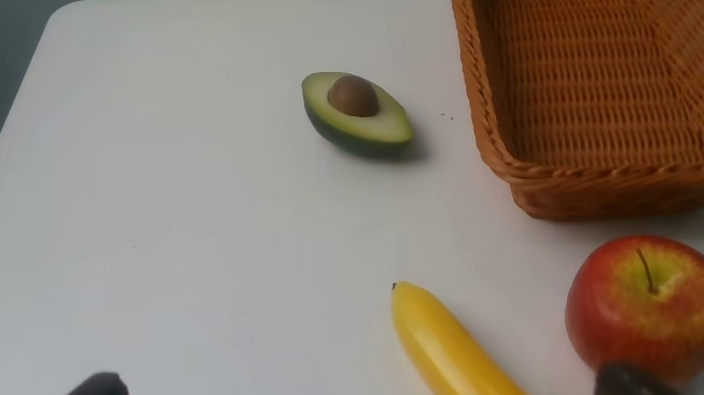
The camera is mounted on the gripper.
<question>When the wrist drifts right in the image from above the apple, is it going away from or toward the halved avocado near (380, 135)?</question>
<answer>Away from.</answer>
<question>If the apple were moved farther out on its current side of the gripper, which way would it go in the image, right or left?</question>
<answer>Right.</answer>
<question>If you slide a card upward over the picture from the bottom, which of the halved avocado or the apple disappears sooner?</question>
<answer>The apple.</answer>
